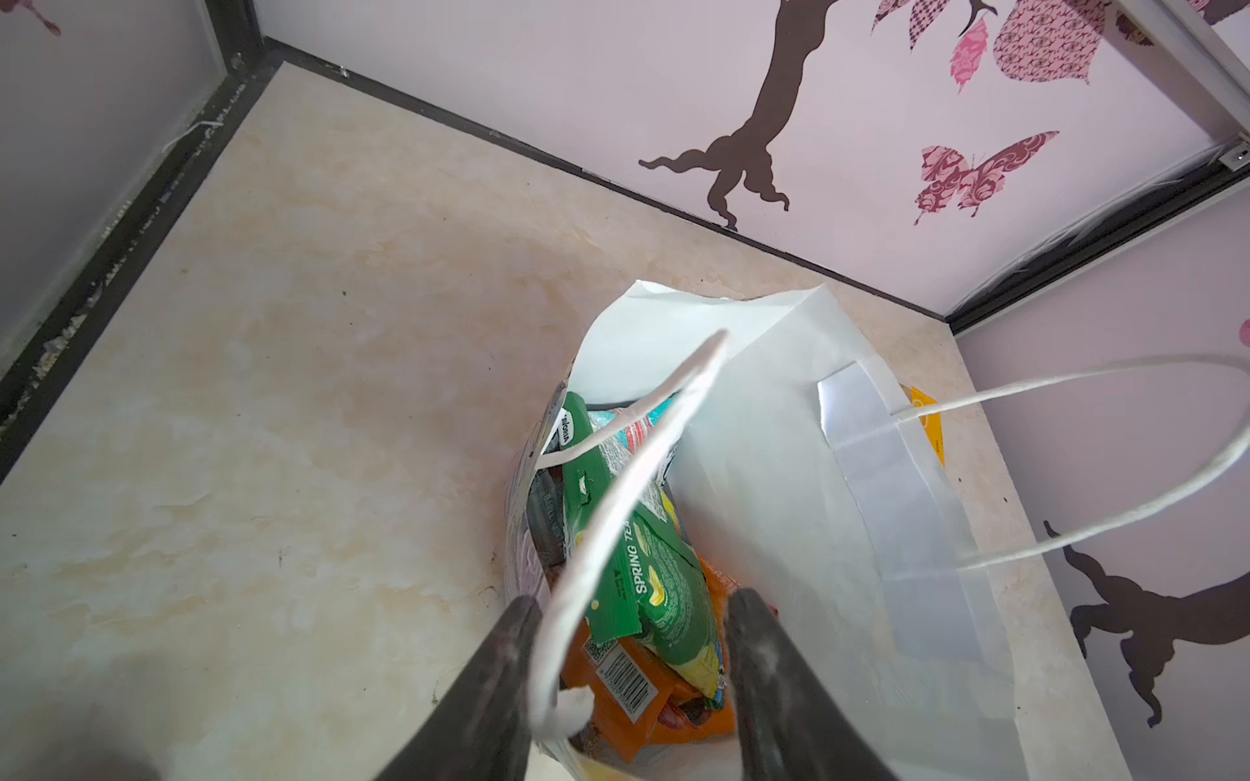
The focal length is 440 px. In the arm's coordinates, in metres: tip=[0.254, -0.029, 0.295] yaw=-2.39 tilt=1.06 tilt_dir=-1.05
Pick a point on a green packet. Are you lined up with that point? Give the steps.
Green packet: pixel (649, 561)
Going straight down, the gripper lands at: (478, 649)
Offset right in the picture: about 0.058 m
Offset up in the picture: about 0.032 m
Picture right, in the arm's axes = (cos(yaw), sin(yaw)) = (cos(-2.39), sin(-2.39)) = (-0.731, -0.683)
Picture up, in the arm's axes = (-sin(yaw), cos(yaw)) = (0.683, -0.731)
Move = offset right * picture right + offset up * picture up = 0.058 * (-0.731, -0.683) + 0.032 * (0.683, -0.731) = (-0.021, -0.063) m
Goal = tip + move = (0.254, -0.029) + (-0.021, -0.063) = (0.233, -0.092) m
Distance to move = sqrt((-0.021)^2 + (-0.063)^2) = 0.066 m
Lined up (within 0.02 m)? 0.066 >= 0.02, so no
